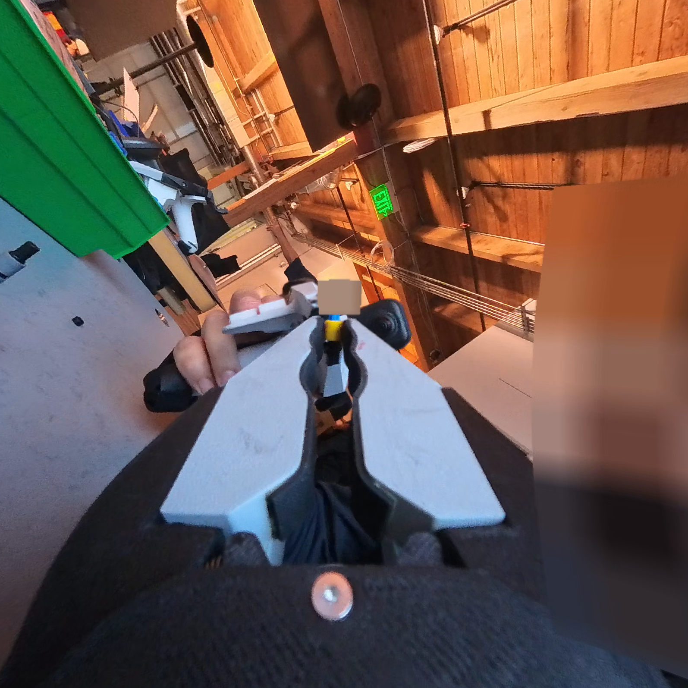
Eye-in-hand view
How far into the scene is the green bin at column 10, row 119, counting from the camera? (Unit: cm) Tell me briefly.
Around 24.7 centimeters.
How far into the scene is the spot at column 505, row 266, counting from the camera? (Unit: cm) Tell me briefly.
Around 384.9 centimeters.
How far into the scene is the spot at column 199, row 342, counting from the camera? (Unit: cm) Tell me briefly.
Around 23.2 centimeters.
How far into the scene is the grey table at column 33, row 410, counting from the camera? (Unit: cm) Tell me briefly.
Around 16.5 centimeters.
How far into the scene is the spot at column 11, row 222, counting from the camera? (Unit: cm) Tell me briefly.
Around 27.5 centimeters.
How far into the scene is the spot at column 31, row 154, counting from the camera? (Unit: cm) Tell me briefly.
Around 27.1 centimeters.
